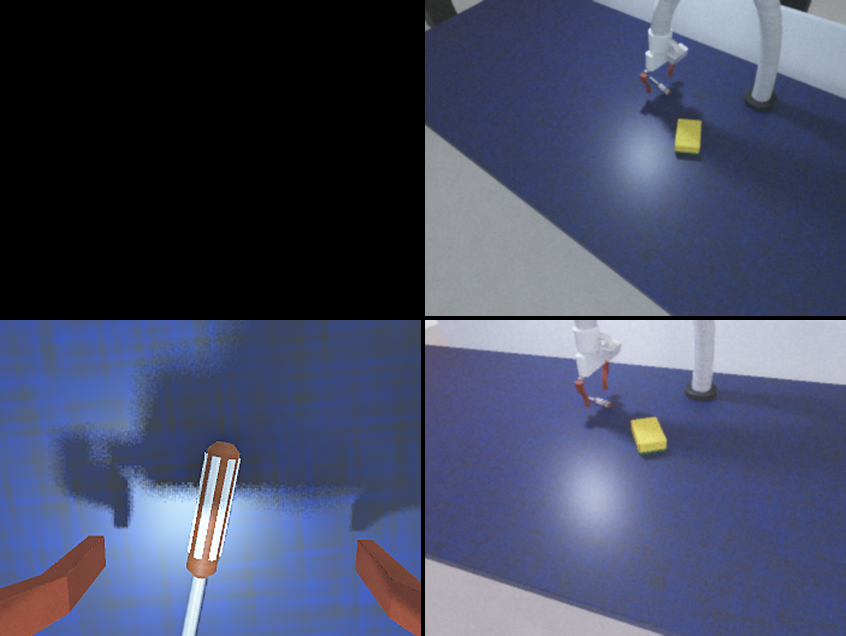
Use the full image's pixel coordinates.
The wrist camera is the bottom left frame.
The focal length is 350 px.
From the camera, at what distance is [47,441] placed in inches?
5.80

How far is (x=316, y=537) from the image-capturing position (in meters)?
0.15

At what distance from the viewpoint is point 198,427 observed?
142mm

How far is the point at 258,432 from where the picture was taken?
0.14 m

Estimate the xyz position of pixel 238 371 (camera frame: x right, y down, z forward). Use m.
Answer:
(0.011, -0.043, 0.136)

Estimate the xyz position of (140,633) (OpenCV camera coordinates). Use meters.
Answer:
(-0.032, 0.071, 0.164)

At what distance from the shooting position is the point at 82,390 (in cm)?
14.2

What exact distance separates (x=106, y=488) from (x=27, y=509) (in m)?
0.04

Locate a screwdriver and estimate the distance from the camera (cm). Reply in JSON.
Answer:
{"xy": [208, 531], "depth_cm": 13.7}

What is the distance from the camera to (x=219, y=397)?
139 mm

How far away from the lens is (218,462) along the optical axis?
13.1 centimetres

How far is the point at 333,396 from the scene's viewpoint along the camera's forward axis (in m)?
0.14
